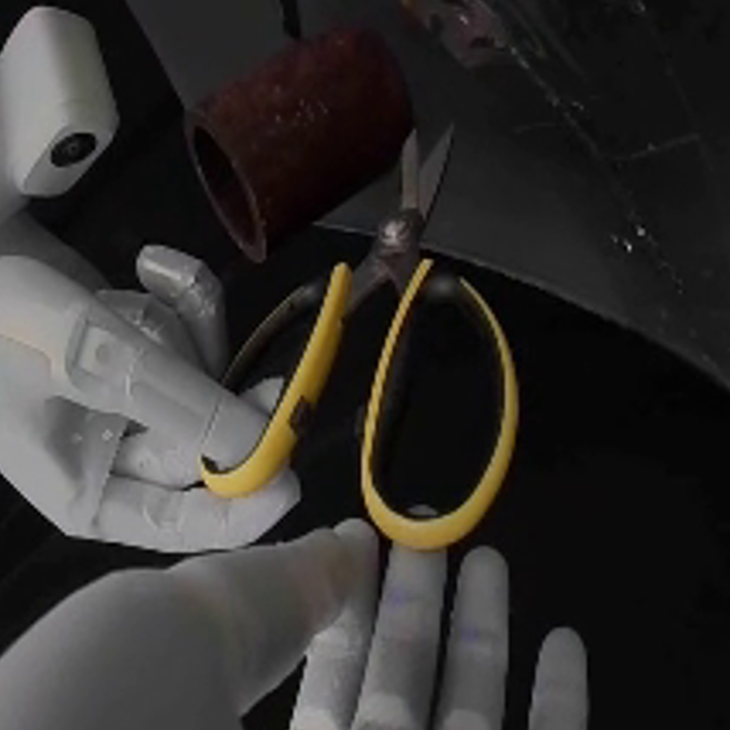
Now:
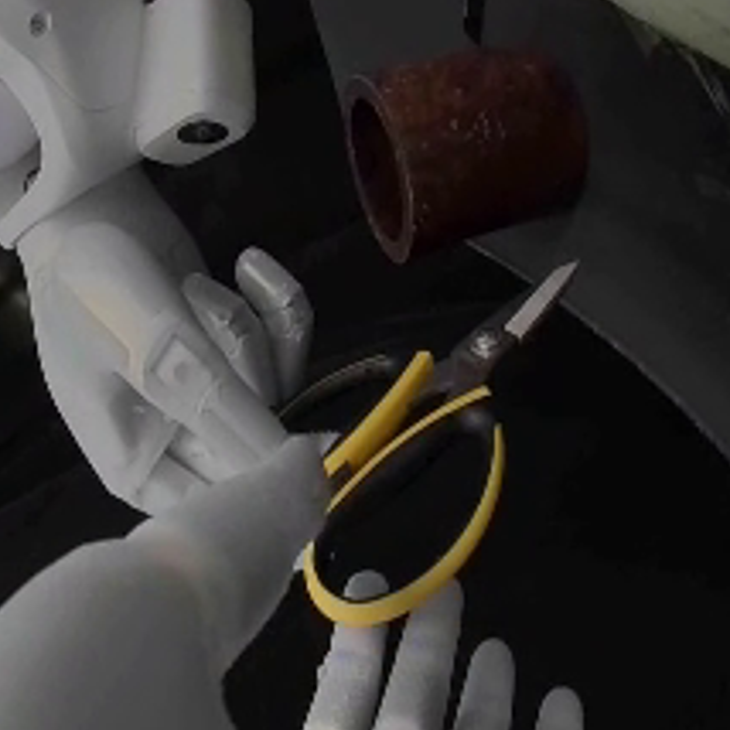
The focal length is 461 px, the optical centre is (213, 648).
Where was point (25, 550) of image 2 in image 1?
out of view
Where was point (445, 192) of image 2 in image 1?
[283, 182]
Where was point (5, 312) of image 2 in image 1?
out of view
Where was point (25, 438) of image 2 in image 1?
out of view
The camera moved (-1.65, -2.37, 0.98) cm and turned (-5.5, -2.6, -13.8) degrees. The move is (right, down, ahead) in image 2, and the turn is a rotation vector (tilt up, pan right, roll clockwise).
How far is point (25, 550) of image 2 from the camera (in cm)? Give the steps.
In image 1: out of view, so can't triangulate
Depth by eye: about 97.4 cm
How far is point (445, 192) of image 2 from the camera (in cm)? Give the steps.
In image 1: (283, 182)
Lens distortion: too large to triangulate
Depth by eye: about 15.6 cm
